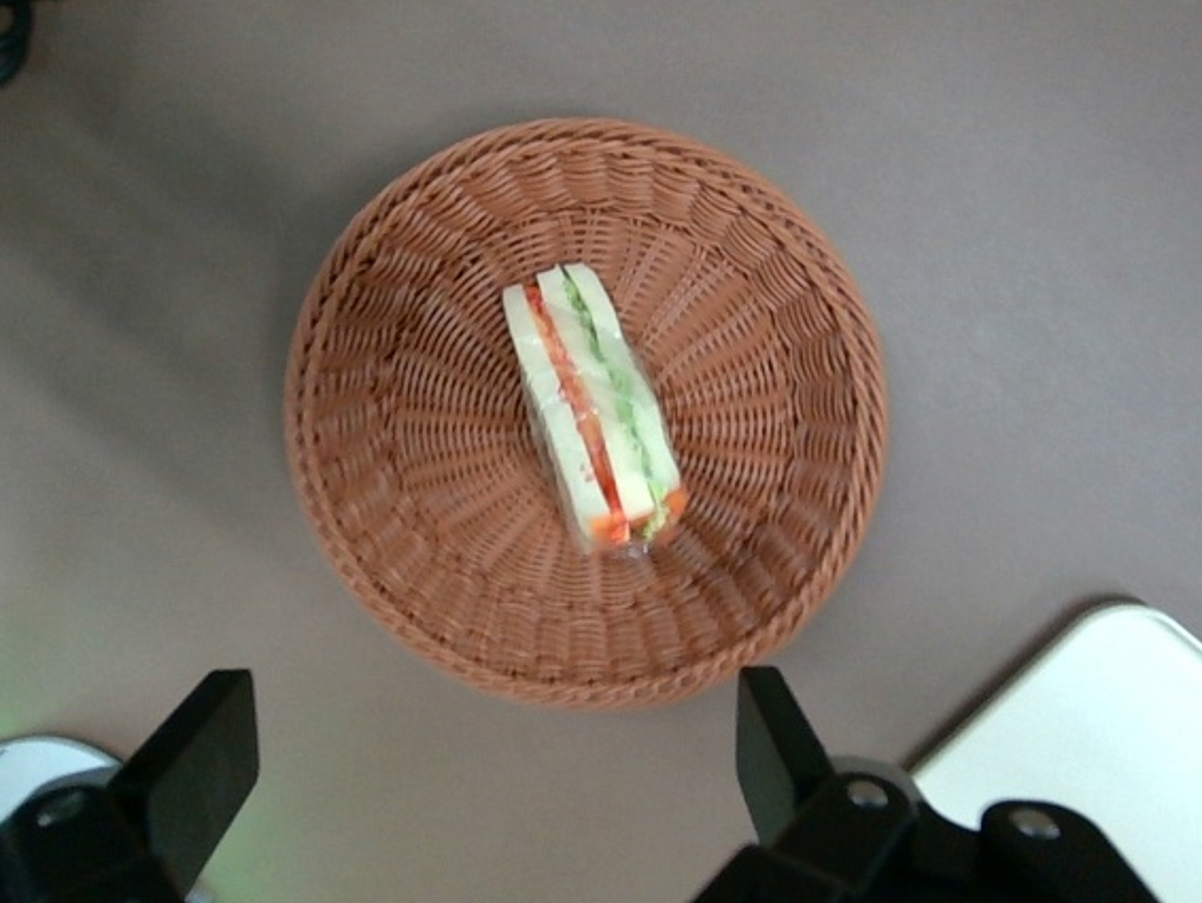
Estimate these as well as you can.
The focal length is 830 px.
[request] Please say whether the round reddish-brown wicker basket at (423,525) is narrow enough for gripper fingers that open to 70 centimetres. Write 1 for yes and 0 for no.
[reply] 1
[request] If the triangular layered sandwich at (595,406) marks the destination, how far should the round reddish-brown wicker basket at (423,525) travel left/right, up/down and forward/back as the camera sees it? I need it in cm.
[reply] right 9.6, up 6.6 and back 11.0
